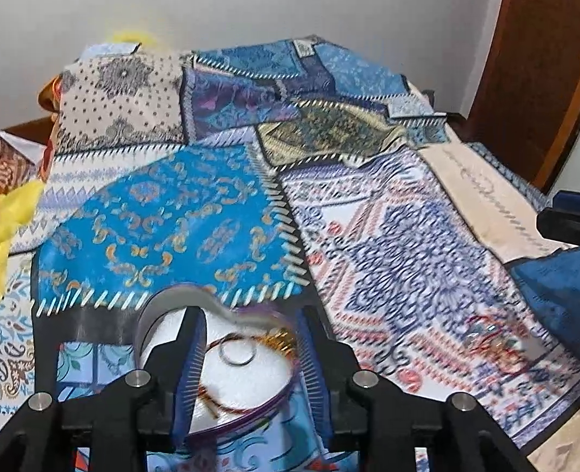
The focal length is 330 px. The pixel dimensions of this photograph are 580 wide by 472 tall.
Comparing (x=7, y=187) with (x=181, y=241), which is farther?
(x=7, y=187)

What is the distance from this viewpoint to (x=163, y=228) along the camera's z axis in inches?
10.77

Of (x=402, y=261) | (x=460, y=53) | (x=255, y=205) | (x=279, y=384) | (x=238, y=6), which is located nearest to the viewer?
(x=279, y=384)

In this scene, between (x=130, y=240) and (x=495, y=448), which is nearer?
(x=495, y=448)

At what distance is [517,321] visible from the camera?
0.663 feet

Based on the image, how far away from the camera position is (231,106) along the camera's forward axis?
601 millimetres

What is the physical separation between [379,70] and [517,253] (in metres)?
0.615

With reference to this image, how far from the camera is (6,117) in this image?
1.016 meters

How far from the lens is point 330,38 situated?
1412 mm

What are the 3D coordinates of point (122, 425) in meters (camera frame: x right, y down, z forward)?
(-0.036, 0.042, 0.058)

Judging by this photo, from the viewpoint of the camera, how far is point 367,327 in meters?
0.222

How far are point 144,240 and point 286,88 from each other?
0.521 metres

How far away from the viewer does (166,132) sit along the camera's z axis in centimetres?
47.6

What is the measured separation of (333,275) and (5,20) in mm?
1528

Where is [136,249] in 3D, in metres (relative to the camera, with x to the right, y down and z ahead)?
(-0.121, 0.011, 0.244)

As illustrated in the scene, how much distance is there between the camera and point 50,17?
2.763 ft

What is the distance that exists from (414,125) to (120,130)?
542 millimetres
